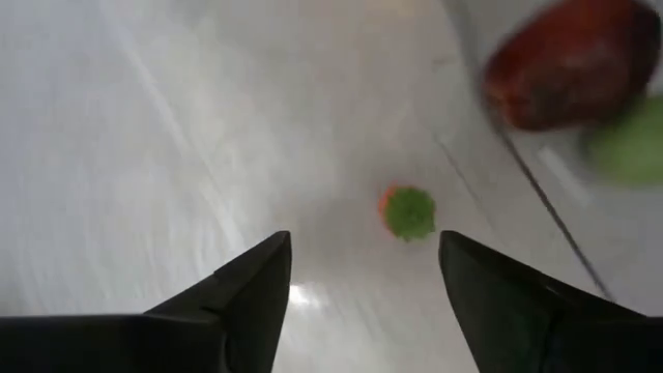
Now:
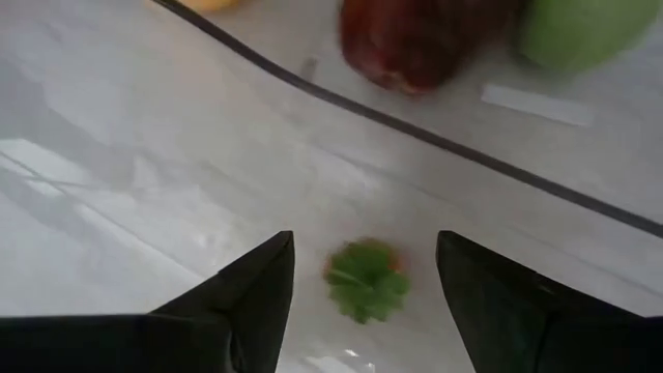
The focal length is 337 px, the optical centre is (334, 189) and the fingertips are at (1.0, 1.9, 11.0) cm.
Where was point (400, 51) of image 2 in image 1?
[527, 96]
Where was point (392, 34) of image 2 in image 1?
[532, 83]
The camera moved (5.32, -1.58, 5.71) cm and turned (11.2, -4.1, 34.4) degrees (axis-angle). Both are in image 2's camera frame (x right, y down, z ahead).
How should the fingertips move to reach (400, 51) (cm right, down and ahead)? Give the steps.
In image 1: (527, 96)
Lens distortion: small
Corrected for the turn = (527, 96) rotated by (-11.2, 4.1, -34.4) degrees = (479, 63)
Shift in x = 479 − 400 = 79 px
Pixels from centre = 479 − 334 = 145 px
Depth = (focal length × move right − pixels from centre × move ahead) ÷ shift = (337 × 5.32 − 145 × 5.71) ÷ 79 = (1792.84 − 827.95) ÷ 79 = 964.89 ÷ 79 = 12.2 cm
Right of the camera = (x − centre x) × depth ÷ focal length = (400 − 334) × 12.2 ÷ 337 = 2.4 cm
Down from the camera = (y − centre y) × depth ÷ focal length = (51 − 189) × 12.2 ÷ 337 = -5.0 cm
From the fingertips = (right, down, depth) − fingertips = (2.4, -5.0, 12.2) − (1.0, 1.9, 11.0) = (1.4, -6.9, 1.2) cm
If I closed now, would that point be between the fingertips? no
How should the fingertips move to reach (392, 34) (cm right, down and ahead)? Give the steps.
In image 1: (532, 83)
Lens distortion: small
Corrected for the turn = (532, 83) rotated by (-11.2, 4.1, -34.4) degrees = (475, 51)
Shift in x = 475 − 392 = 83 px
Pixels from centre = 475 − 334 = 141 px
Depth = (focal length × move right − pixels from centre × move ahead) ÷ shift = (337 × 5.32 − 141 × 5.71) ÷ 83 = (1792.84 − 805.11) ÷ 83 = 987.73 ÷ 83 = 11.9 cm
Right of the camera = (x − centre x) × depth ÷ focal length = (392 − 334) × 11.9 ÷ 337 = 2.0 cm
Down from the camera = (y − centre y) × depth ÷ focal length = (34 − 189) × 11.9 ÷ 337 = -5.5 cm
From the fingertips = (right, down, depth) − fingertips = (2.0, -5.5, 11.9) − (1.0, 1.9, 11.0) = (1.0, -7.4, 0.9) cm
If I closed now, would that point be between the fingertips? no
